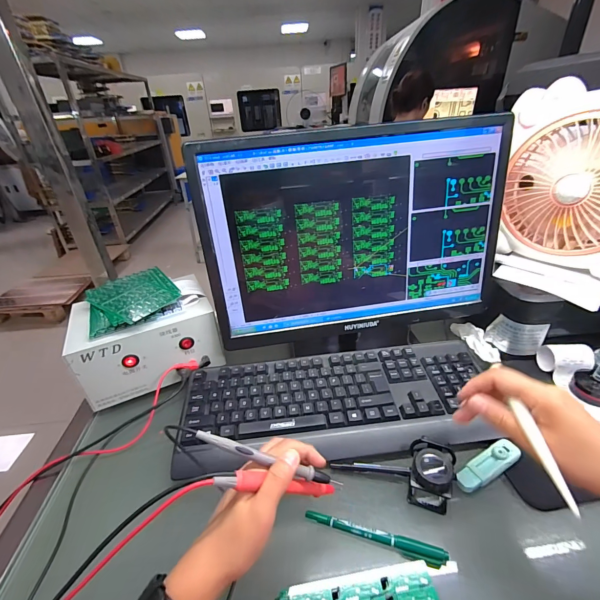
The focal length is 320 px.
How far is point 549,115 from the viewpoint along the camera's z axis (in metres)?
0.454

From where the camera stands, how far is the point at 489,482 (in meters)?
0.362

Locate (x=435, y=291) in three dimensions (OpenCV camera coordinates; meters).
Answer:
(0.217, -0.013, 0.510)

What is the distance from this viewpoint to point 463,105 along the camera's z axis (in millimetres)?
2075

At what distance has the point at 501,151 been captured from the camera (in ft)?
1.447

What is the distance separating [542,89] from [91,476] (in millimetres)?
804

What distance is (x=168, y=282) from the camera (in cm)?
53.4

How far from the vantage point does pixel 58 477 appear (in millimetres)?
398

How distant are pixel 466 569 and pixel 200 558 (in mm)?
255

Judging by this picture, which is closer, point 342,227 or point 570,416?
point 570,416

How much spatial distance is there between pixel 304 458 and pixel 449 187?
1.318 ft

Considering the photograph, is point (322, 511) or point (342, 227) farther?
point (342, 227)

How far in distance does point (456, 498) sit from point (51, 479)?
1.597 feet

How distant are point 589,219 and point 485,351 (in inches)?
9.51

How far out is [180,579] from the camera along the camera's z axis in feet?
0.776

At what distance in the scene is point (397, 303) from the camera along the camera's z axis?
20.22 inches

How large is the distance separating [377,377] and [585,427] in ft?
0.798

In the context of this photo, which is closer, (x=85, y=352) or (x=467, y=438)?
(x=467, y=438)

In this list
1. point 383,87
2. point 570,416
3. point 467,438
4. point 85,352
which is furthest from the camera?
point 383,87

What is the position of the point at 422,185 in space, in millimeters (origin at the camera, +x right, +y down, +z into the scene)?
(171, -160, 443)

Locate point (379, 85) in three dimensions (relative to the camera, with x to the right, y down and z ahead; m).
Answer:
(0.612, -1.644, 2.432)

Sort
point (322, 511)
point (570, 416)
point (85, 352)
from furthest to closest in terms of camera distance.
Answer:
1. point (85, 352)
2. point (322, 511)
3. point (570, 416)

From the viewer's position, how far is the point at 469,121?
0.424m
